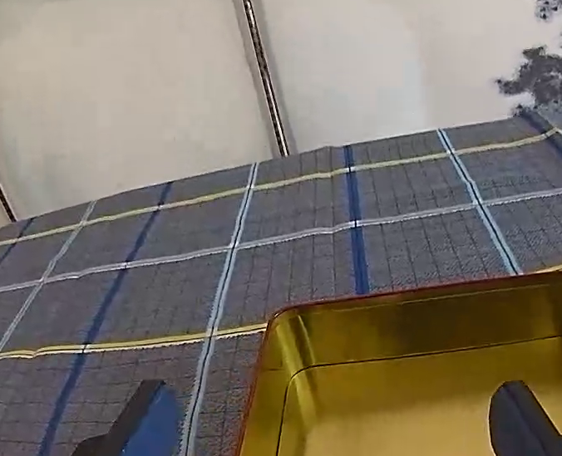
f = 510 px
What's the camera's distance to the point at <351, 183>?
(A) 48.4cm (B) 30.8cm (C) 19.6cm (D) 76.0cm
A
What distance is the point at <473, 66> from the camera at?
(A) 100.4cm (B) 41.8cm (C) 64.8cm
C
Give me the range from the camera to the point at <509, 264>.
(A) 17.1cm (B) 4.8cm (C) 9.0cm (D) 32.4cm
D
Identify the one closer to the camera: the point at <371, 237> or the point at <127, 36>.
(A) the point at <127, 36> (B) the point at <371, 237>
B
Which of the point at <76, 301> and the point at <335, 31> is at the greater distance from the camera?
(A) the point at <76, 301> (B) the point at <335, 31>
B
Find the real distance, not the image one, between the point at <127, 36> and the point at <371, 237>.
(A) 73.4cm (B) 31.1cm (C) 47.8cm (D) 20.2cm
C
